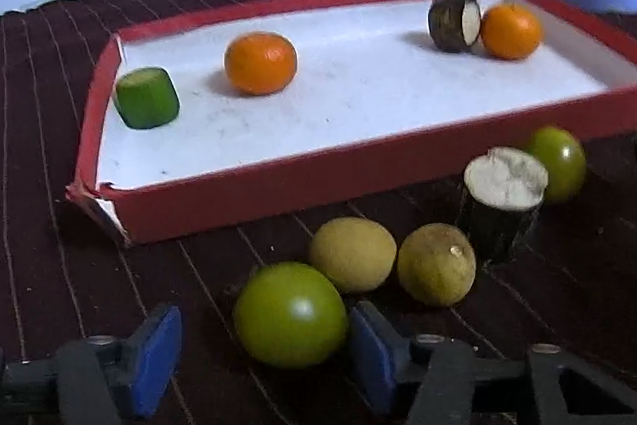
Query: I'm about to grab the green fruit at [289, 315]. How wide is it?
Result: 3.2 cm.
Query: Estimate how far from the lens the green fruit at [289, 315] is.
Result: 14.0 cm.
